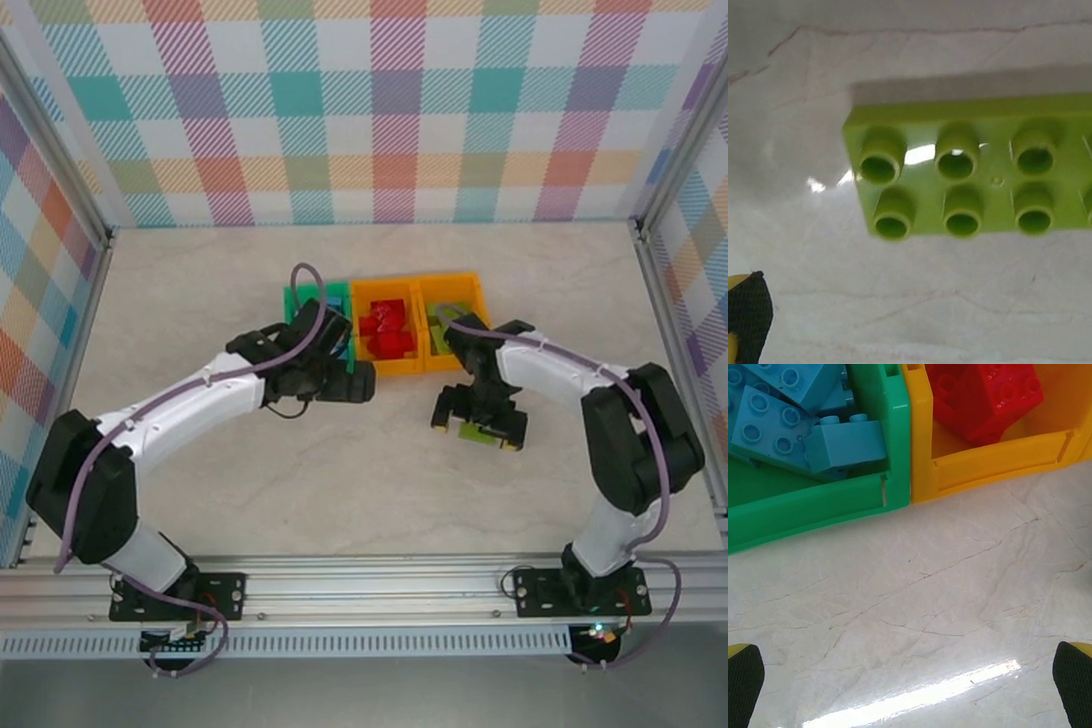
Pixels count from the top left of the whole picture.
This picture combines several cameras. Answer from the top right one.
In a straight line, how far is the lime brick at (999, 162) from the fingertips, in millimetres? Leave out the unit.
30

